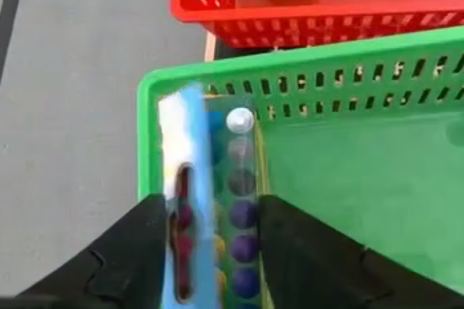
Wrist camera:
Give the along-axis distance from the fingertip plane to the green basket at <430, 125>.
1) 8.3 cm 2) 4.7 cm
1) 8.3 cm

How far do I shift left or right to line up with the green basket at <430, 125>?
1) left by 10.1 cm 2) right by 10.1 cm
2) right by 10.1 cm

